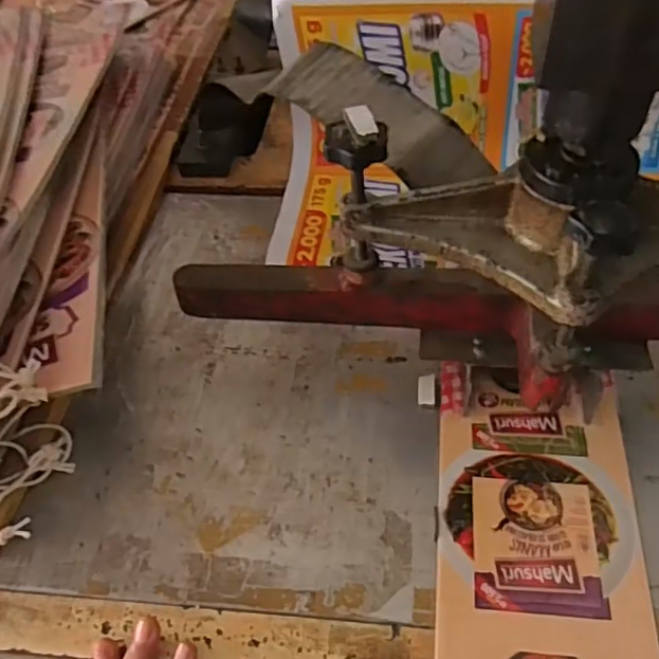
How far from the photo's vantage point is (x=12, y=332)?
424 millimetres

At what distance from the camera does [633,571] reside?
1.152ft

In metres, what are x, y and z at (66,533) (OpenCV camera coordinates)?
(-0.173, 0.135, 0.400)

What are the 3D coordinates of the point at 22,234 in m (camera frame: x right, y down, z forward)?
(-0.218, -0.065, 0.463)

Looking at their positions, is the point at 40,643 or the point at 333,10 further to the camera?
the point at 333,10

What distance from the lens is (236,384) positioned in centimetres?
47.7

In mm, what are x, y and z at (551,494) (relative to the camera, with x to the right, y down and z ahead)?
(145, 108, 389)

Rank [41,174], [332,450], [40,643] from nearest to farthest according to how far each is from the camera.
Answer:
[40,643], [332,450], [41,174]

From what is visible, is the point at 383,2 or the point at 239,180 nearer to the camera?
the point at 383,2

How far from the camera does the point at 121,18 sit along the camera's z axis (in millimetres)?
732

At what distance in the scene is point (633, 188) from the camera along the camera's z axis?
0.333 m

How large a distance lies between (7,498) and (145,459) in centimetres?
8.9

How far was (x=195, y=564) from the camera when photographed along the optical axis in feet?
1.240

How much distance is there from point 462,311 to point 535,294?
3.30 inches

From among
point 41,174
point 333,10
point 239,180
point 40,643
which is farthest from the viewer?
point 239,180

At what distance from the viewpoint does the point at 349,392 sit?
46.1cm

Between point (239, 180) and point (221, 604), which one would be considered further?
point (239, 180)

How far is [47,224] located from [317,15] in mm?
295

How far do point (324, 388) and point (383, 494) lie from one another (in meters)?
0.100

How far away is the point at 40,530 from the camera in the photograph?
404mm

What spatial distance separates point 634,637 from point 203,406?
0.322 meters

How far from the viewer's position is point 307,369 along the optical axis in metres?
0.481

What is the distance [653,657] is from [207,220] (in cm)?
50.8
